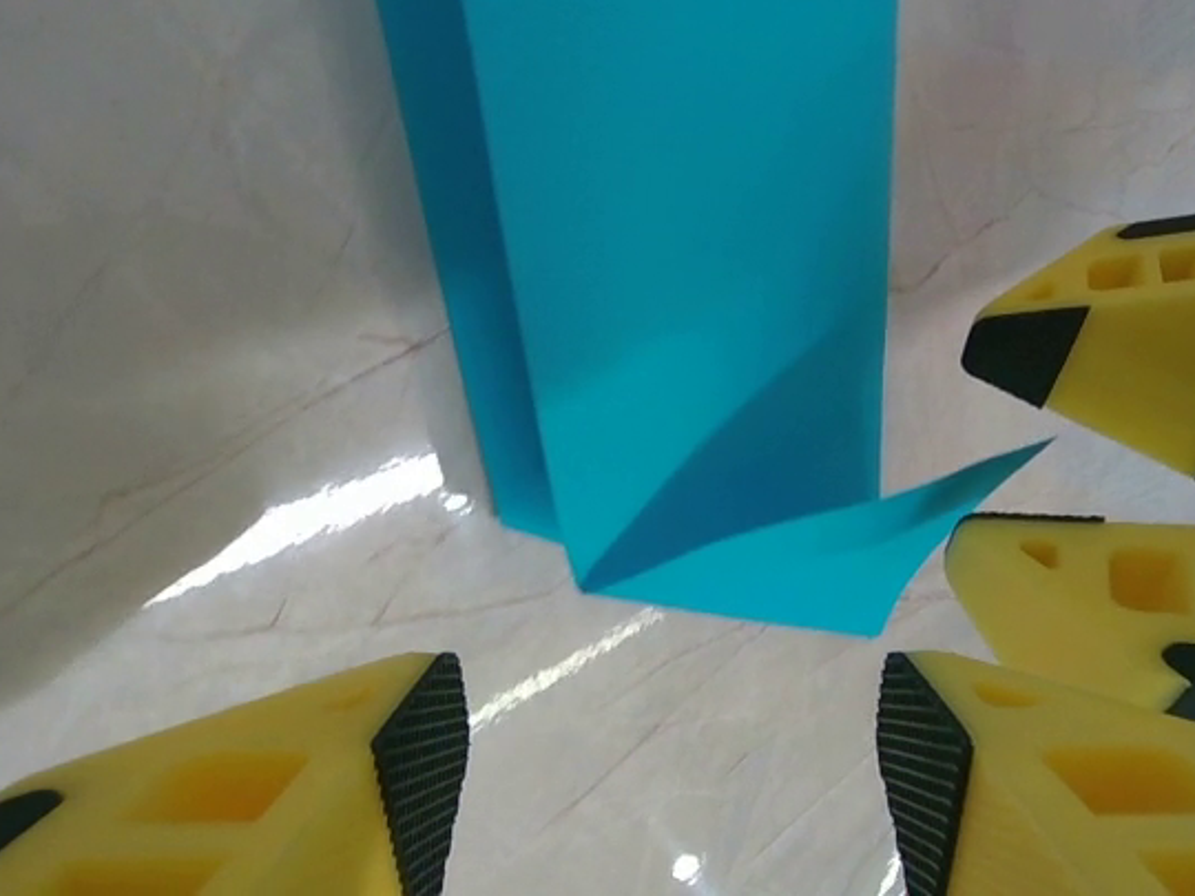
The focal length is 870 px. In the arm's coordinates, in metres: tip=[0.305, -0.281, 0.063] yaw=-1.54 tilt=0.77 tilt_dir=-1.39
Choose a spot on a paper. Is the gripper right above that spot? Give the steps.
Paper: at (676, 209)
Where the gripper would land: (445, 537)
Error right in the picture ≈ 0.037 m
Error up in the picture ≈ 0.043 m
Picture right, in the arm's axes = (cos(yaw), sin(yaw)) = (cos(-1.54), sin(-1.54)) = (0.031, -1.000)
Picture up, in the arm's axes = (-sin(yaw), cos(yaw)) = (1.000, 0.031)
Move = error right × picture right + error up × picture up = 0.037 × (0.031, -1.000) + 0.043 × (1.000, 0.031) = (0.044, -0.036) m
New position = tip + move = (0.305, -0.281) + (0.044, -0.036) = (0.349, -0.317) m
Distance to move = √(0.044² + (-0.036)²) = 0.057 m
Lined up (within 0.02 m)? 0.057 ≥ 0.02, so no
